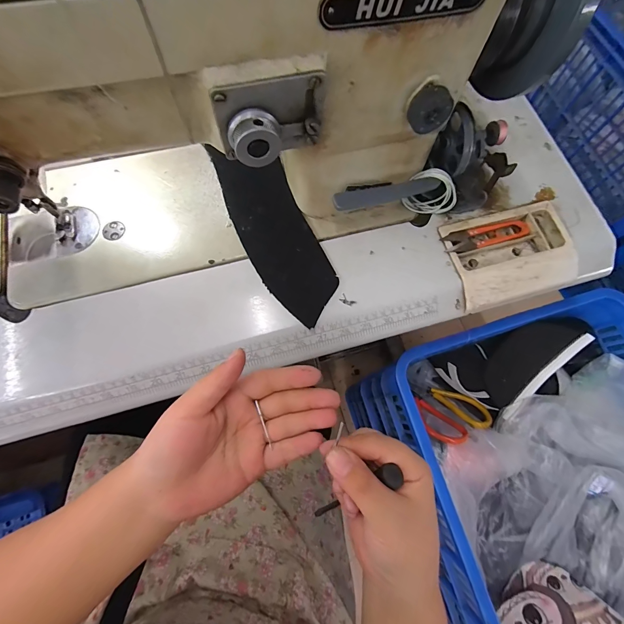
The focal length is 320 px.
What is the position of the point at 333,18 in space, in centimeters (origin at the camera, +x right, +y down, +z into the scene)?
(1.3, -18.0, 19.3)

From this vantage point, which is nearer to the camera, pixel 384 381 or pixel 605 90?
pixel 384 381

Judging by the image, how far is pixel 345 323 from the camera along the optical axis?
0.343 meters

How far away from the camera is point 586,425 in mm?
501

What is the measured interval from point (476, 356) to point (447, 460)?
0.688 ft

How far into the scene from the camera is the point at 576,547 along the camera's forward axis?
524 mm

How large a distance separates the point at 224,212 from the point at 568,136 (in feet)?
3.986

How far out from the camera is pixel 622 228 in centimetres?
94.8

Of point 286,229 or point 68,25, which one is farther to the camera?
point 286,229

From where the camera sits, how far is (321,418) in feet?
0.730

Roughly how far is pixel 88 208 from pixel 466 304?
451 millimetres

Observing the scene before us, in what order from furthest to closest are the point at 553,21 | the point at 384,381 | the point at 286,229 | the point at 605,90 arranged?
the point at 605,90
the point at 384,381
the point at 286,229
the point at 553,21

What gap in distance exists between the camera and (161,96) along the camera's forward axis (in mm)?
216

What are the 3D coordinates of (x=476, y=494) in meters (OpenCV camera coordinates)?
(0.242, 0.269, 0.465)

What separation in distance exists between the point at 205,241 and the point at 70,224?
15.3 centimetres

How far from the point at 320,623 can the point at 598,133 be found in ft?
4.407

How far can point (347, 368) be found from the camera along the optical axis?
1039mm

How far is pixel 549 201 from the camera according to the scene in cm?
38.3

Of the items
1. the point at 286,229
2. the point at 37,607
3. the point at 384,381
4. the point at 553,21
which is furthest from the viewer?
the point at 384,381

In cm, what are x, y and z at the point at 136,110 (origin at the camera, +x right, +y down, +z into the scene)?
(-12.4, -14.3, 22.3)

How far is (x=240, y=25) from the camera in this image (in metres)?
0.185

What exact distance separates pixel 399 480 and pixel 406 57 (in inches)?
11.77

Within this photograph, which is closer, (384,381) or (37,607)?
(37,607)
